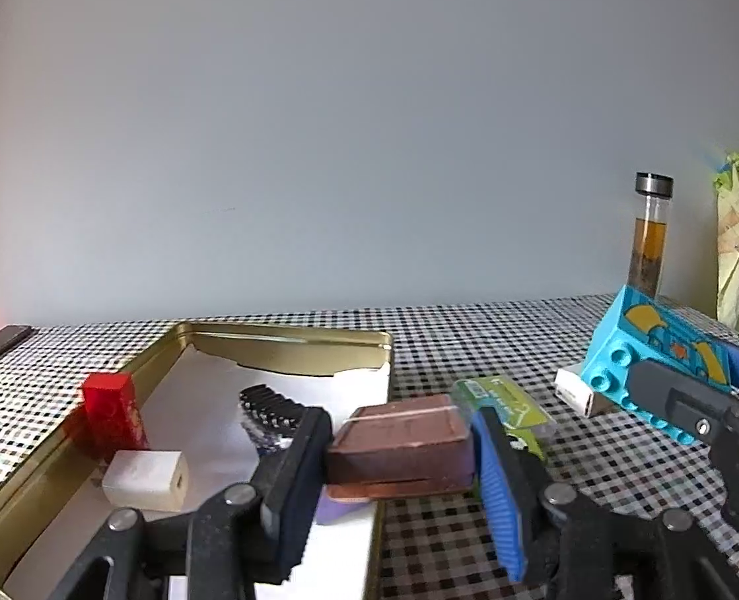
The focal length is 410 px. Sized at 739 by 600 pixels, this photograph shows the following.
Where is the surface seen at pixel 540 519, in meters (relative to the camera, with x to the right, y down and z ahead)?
(0.033, 0.043, 0.065)

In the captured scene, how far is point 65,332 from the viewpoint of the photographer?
1.437 ft

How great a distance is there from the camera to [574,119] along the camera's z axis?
1.599ft

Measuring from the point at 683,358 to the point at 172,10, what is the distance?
61.0cm

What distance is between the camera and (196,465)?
8.88 inches

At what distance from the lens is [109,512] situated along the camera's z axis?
174mm

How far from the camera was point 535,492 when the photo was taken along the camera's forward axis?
7.0 centimetres

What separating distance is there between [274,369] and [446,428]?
0.846 feet

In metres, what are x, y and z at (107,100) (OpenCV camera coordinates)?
(-0.351, -0.266, 0.405)

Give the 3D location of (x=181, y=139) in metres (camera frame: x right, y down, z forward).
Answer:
(-0.237, -0.201, 0.441)

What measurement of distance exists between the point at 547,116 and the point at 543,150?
5.0 centimetres

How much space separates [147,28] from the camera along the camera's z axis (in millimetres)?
382

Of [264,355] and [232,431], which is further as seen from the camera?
[264,355]

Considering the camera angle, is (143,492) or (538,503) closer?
(538,503)

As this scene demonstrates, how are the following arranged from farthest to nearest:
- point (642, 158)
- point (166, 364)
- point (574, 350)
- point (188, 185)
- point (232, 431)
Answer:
1. point (642, 158)
2. point (188, 185)
3. point (574, 350)
4. point (166, 364)
5. point (232, 431)

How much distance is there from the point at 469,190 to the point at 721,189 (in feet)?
1.782

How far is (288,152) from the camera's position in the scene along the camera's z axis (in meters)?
0.464

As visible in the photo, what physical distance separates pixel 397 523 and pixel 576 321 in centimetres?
39.0

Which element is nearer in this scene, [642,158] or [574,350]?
[574,350]

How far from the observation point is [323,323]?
0.475 meters

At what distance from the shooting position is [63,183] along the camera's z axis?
1.403ft

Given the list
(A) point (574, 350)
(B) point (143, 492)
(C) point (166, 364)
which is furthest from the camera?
(A) point (574, 350)

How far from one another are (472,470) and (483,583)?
10.8cm
